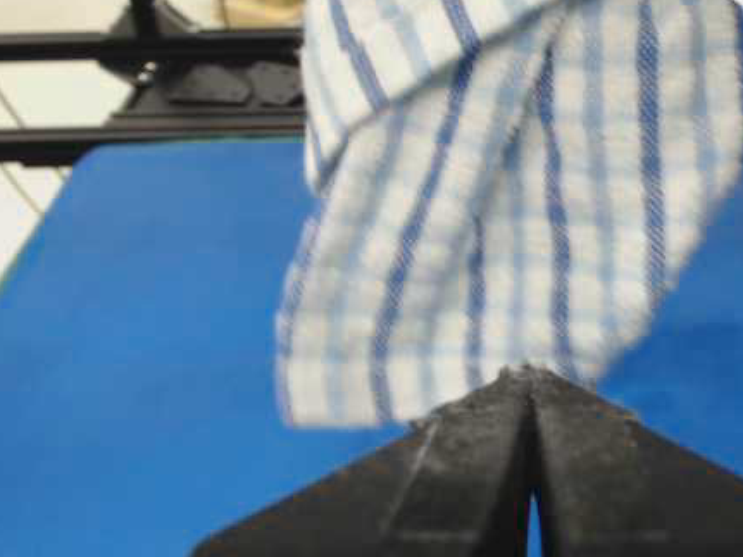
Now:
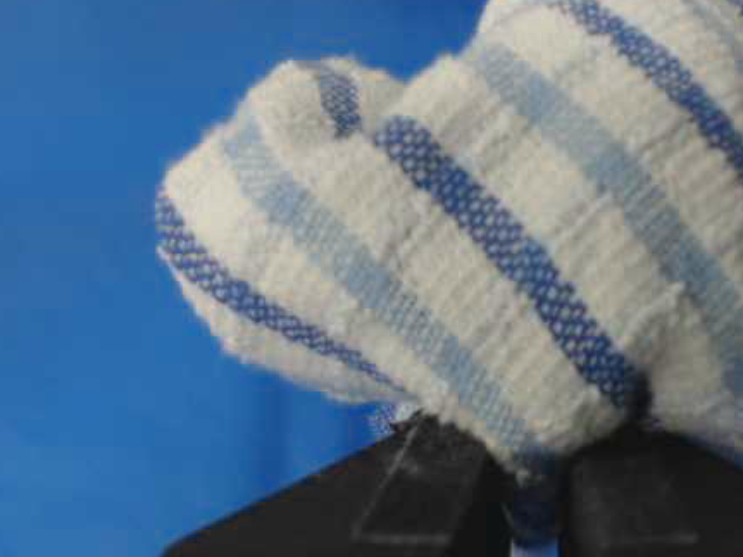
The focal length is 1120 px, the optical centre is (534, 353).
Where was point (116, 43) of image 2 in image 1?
[256, 259]
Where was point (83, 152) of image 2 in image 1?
[221, 327]
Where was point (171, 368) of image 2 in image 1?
[272, 475]
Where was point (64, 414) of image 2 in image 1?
[181, 499]
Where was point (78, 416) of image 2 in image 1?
[192, 501]
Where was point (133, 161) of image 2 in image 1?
[260, 336]
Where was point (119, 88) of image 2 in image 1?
[255, 288]
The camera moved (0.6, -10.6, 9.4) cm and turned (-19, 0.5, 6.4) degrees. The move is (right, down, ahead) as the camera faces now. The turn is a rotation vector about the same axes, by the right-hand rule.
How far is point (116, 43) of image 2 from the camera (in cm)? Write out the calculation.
Match in image 1: (256, 259)
Lens distortion: small
Corrected for the turn = (256, 259) rotated by (19, -0.5, -6.4) degrees = (190, -104)
Parallax in y = -104 - 43 = -147 px
Pixels from centre = -104 - 353 = -457 px
Depth = (focal length * move down - pixels from centre * move ahead) / parallax = (1120 * (-10.6) - (-457) * 9.4) / (-147) = (-11872 - (-4295.8)) / (-147) = -7576.2 / (-147) = 51.5 cm
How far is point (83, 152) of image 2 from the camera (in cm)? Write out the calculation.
Match in image 1: (221, 327)
Lens distortion: small
Corrected for the turn = (221, 327) rotated by (19, -0.5, -6.4) degrees = (168, -22)
Parallax in y = -22 - 152 = -174 px
Pixels from centre = -22 - 353 = -375 px
Depth = (focal length * move down - pixels from centre * move ahead) / parallax = (1120 * (-10.6) - (-375) * 9.4) / (-174) = (-11872 - (-3525)) / (-174) = -8347 / (-174) = 48.0 cm
